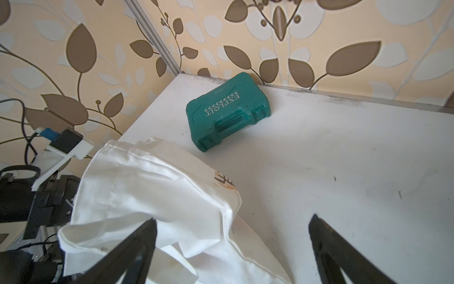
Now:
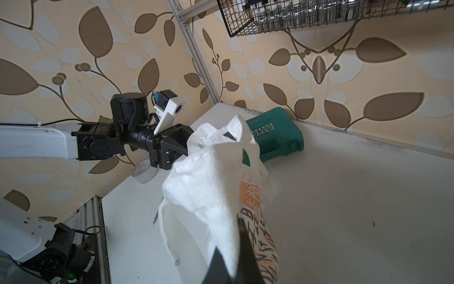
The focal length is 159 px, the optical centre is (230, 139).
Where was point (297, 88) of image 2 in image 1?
[260, 47]
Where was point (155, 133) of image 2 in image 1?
moved
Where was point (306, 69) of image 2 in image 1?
[266, 23]
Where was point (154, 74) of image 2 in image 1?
[88, 45]
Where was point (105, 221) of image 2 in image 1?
hidden
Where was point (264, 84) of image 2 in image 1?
[225, 47]
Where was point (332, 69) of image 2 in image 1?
[293, 21]
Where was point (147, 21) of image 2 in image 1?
out of view
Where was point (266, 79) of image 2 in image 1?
[225, 40]
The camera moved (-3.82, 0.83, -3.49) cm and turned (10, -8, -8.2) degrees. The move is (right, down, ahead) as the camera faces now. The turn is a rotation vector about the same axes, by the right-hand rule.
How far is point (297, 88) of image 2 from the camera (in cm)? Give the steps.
Same point in image 1: (260, 47)
Lens distortion: small, but non-square pixels can throw off triangulation
Depth ≈ 52.2 cm
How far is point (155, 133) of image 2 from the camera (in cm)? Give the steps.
Same point in image 1: it moved, so can't triangulate
Depth ≈ 32.0 cm
